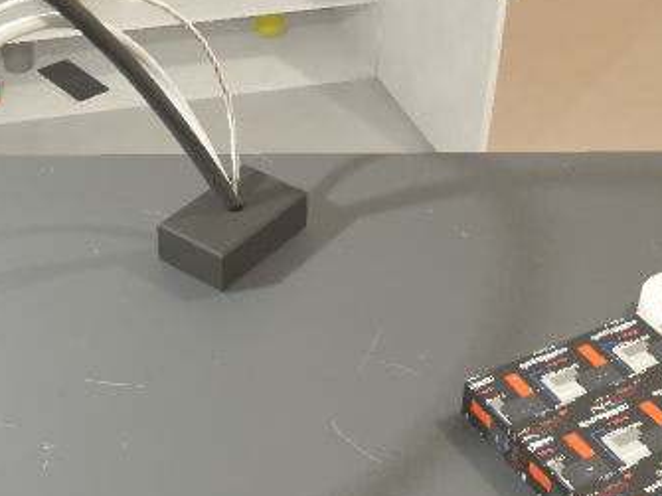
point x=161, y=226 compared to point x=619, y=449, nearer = point x=619, y=449
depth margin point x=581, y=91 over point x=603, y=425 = 69.1 in
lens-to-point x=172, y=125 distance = 33.2 in
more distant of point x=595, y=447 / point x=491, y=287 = point x=491, y=287
